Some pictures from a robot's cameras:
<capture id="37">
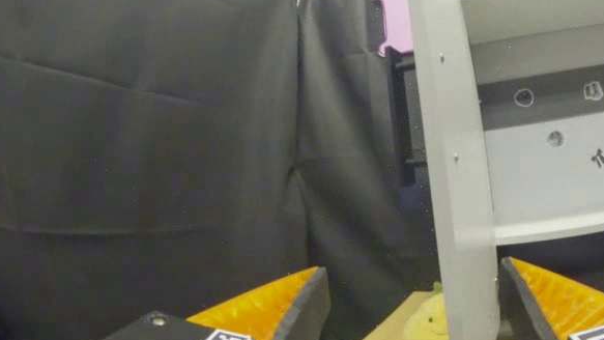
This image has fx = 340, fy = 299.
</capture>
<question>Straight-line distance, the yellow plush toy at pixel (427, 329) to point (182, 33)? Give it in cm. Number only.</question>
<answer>110.9</answer>
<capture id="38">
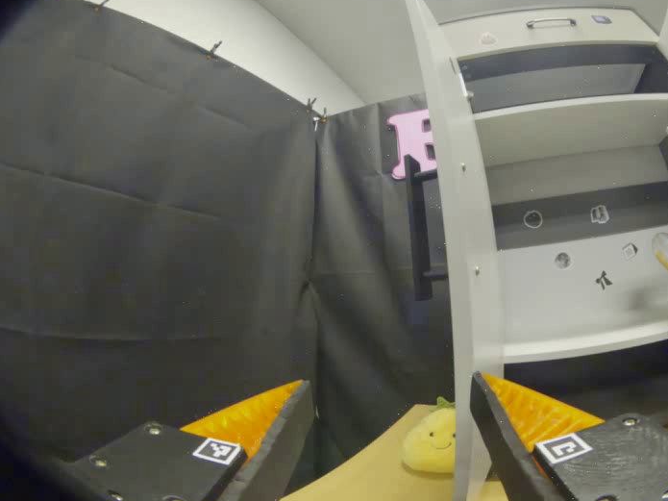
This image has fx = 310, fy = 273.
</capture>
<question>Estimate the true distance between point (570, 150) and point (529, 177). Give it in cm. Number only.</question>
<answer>13.3</answer>
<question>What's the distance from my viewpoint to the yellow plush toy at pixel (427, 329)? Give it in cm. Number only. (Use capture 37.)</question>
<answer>61.8</answer>
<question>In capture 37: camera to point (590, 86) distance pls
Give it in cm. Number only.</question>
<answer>49.0</answer>
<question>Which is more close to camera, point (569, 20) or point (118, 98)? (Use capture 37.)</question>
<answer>point (569, 20)</answer>
